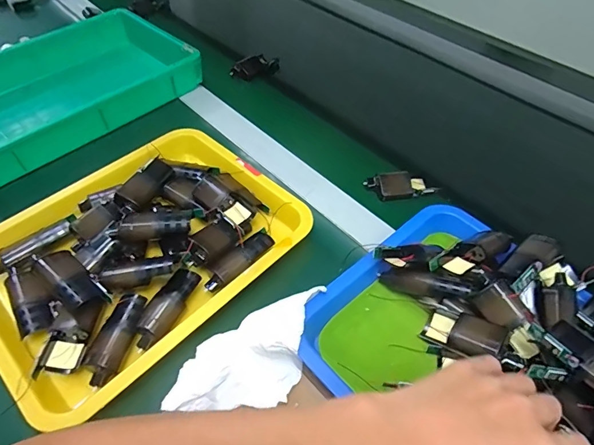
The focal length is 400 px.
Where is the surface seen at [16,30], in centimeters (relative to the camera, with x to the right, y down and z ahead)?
(-64.4, -44.0, 92.1)

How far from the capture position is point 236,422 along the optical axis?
0.259 metres

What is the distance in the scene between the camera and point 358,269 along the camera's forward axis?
1.357 ft

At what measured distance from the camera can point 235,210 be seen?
19.06 inches

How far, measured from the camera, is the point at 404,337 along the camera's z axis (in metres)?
0.394

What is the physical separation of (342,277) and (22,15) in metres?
1.003

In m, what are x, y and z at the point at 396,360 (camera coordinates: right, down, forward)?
(0.094, 0.130, 0.378)

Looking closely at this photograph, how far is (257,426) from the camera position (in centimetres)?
25.7

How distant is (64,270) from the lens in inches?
16.04

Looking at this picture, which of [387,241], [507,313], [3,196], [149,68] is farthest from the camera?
[149,68]

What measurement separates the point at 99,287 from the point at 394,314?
0.296 m

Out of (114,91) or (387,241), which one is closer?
(387,241)

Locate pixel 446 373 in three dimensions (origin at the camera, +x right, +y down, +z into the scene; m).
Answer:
(0.101, 0.102, 0.272)

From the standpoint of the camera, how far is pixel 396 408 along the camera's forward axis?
0.250 meters

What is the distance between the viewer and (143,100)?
0.629 metres

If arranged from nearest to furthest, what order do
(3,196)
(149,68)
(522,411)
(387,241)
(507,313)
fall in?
(522,411) < (507,313) < (387,241) < (3,196) < (149,68)

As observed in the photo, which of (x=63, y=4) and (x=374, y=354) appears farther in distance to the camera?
(x=63, y=4)

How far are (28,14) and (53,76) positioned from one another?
1.117 ft

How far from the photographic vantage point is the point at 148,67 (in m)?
0.616

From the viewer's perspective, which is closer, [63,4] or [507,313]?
[507,313]

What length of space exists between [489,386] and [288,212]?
28.2 centimetres

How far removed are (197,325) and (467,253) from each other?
0.287 m

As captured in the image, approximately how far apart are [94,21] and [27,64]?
0.451 feet
